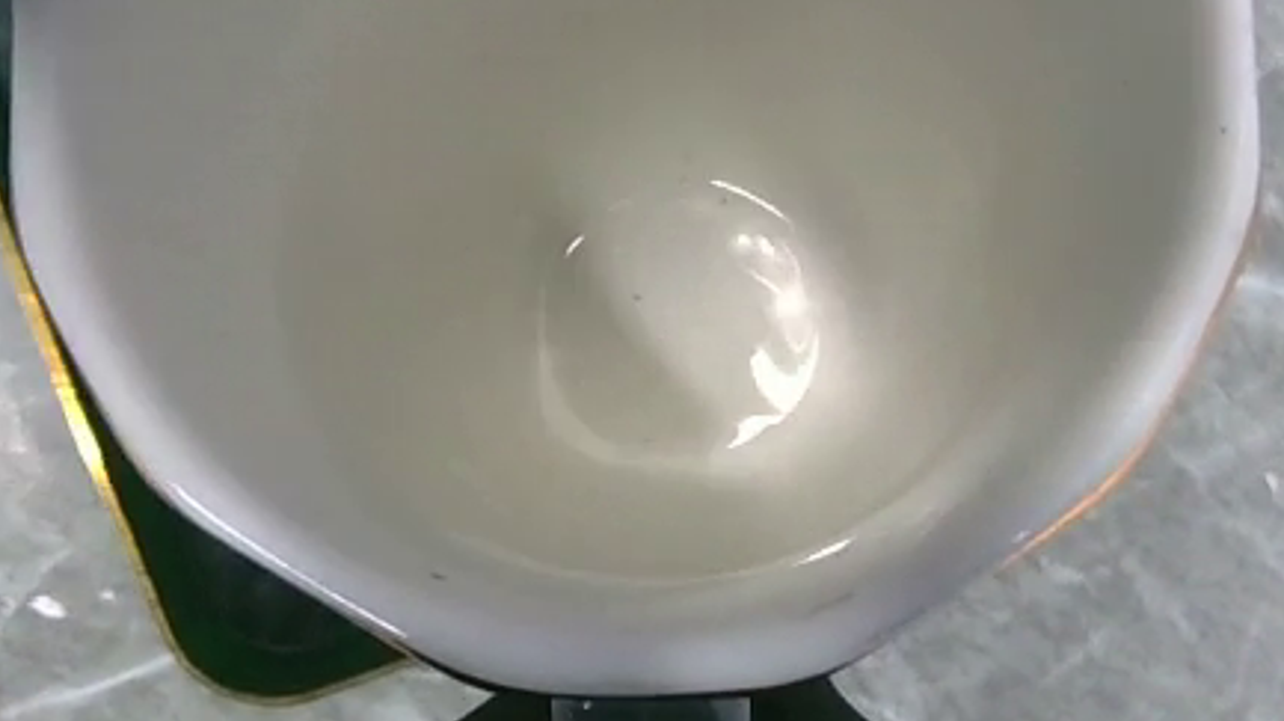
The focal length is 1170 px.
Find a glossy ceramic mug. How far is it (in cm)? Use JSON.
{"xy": [389, 232], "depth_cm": 11.4}
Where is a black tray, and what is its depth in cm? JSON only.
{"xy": [250, 633], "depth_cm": 32.6}
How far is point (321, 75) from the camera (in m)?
0.101
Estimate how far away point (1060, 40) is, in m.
0.093
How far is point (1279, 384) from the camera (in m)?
0.401
